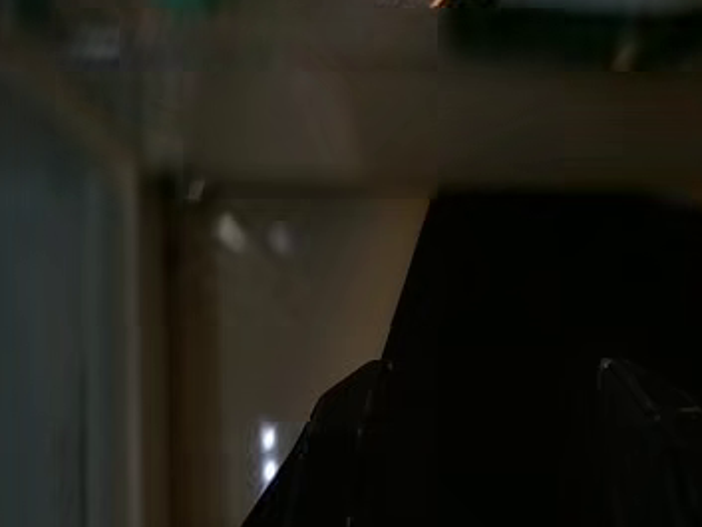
1. Looking at this photo, is the point at (209, 484) or the point at (90, 384) farther from where the picture was taken? Tell me briefly.
The point at (209, 484), by depth.
2. How far is the point at (255, 522) from where the picture was taken (metres)? Tell me briefly.
Maybe 0.08 metres.
3. Does the camera see the point at (255, 358) from a shorter distance than the point at (88, 398)?
no
